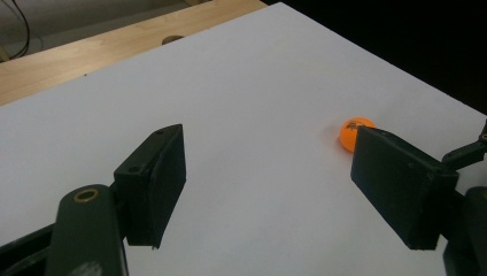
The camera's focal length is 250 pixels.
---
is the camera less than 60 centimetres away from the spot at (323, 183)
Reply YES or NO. YES
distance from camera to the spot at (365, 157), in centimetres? 9.5 centimetres
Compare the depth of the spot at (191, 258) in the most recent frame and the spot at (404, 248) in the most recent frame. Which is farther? the spot at (404, 248) in the most recent frame
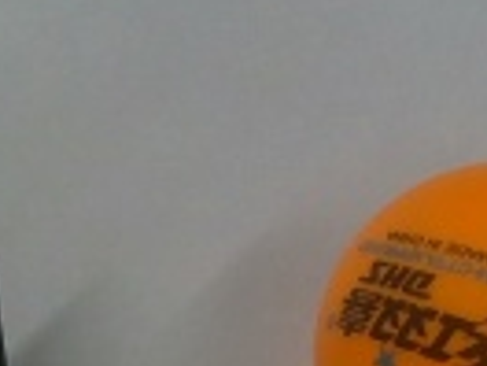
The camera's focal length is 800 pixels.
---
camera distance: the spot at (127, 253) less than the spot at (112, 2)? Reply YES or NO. YES
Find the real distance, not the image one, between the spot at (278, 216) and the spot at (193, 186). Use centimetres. 1.3 centimetres
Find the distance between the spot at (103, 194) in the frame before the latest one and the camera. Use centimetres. 6.6 centimetres
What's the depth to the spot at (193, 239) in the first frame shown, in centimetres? 20.9 centimetres
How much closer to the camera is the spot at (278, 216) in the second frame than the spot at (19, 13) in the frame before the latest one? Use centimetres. 110.1 centimetres
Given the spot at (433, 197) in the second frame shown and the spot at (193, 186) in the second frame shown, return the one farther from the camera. the spot at (193, 186) in the second frame shown
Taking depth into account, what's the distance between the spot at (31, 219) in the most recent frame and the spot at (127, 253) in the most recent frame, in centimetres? 1.4 centimetres
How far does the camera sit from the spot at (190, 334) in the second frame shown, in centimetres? 10.3 centimetres
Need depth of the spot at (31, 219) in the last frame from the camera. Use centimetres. 11.3 centimetres
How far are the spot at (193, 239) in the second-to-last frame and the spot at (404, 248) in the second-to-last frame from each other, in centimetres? 19.7 centimetres
